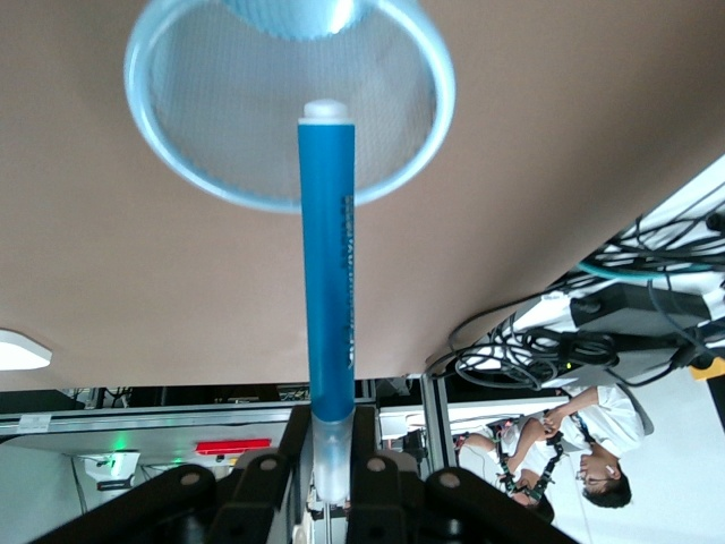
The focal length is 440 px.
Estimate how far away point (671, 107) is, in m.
0.265
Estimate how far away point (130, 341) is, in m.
0.562
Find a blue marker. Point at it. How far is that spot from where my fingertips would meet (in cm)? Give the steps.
Where the fingertips would meet: at (336, 433), depth ≈ 16.4 cm
Blue marker: at (327, 283), depth ≈ 12.1 cm
Ahead = object depth - fingertip depth = 12.1 - 16.4 = -4.3 cm
Right of the fingertips ≈ 0.0 cm
Down from the fingertips ≈ -5.7 cm
Total distance = √(ahead² + right² + down²) = √((-4.3)² + 0.0² + (-5.7)²) = 7.1 cm
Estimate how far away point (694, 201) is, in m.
0.372
